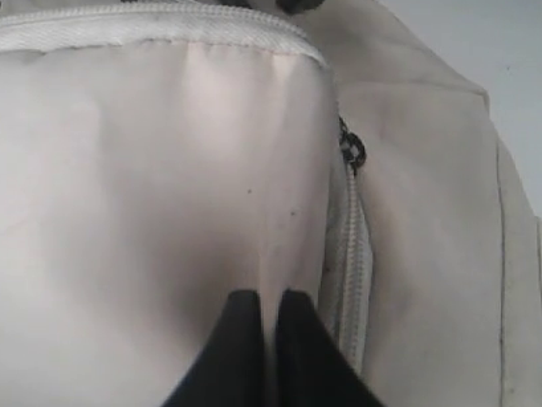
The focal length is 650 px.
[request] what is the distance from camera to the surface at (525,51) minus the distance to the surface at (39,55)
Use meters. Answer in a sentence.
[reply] The surface at (525,51) sits 0.346 meters further back.
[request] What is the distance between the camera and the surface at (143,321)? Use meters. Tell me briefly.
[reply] Close to 0.158 meters.
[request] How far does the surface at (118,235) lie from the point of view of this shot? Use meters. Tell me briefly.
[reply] Maybe 0.162 meters.
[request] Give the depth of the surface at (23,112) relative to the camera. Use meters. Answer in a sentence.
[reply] I'd say 0.169 meters.
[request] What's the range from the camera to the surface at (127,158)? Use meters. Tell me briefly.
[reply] Estimated at 0.163 meters.
